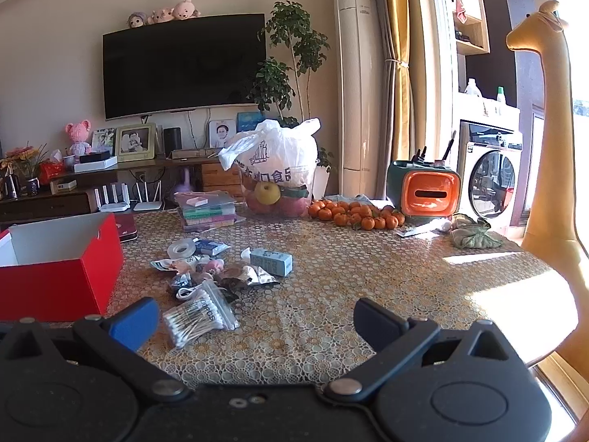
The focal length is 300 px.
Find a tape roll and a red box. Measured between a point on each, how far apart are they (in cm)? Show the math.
Tape roll: at (181, 249), depth: about 62.7 cm
Red box: at (55, 270), depth: about 36.0 cm
Gap in the image plane: about 12.9 cm
Depth gap = 62.7 - 36.0 = 26.7 cm
Distance = sqrt(gap in the image plane^2 + depth gap^2) = sqrt(12.9^2 + 26.7^2) = 29.7 cm
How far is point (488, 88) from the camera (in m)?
1.590
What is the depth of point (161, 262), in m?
0.566
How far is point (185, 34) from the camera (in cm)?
176.5
